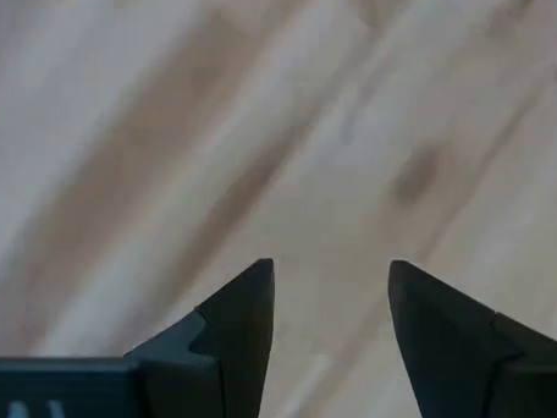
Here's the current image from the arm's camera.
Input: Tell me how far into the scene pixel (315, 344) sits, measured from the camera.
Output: 221 mm
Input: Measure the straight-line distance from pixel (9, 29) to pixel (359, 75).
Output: 187 mm
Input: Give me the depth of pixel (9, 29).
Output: 214 mm
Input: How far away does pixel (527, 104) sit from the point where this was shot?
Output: 225 mm
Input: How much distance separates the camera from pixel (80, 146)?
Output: 216 mm
